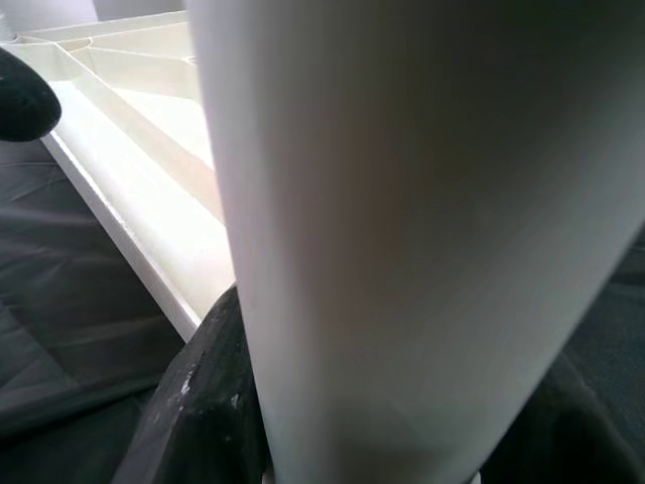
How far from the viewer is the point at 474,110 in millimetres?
41

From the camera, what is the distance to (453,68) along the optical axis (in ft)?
0.131

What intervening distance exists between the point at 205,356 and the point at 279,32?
46mm

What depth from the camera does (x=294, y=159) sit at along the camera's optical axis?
5.0cm

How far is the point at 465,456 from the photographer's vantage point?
2.31 inches

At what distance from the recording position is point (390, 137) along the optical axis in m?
0.044

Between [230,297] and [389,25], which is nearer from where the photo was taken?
[389,25]

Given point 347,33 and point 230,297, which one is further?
point 230,297

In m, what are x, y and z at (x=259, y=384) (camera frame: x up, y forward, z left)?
(-0.023, 0.062, 0.010)

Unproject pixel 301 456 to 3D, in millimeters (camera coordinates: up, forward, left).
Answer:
(-33, 61, 3)

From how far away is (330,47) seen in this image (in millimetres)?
42

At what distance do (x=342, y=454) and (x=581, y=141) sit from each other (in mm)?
50

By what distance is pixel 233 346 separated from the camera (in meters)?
0.063

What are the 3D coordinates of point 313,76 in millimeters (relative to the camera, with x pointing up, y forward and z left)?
(17, 44, 1)

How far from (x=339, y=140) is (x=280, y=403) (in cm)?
3.9

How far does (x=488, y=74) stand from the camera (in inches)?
1.56

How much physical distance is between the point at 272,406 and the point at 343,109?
0.146ft

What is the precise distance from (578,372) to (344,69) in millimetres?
56

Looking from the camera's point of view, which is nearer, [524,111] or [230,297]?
[524,111]

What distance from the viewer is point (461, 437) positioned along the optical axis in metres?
0.056
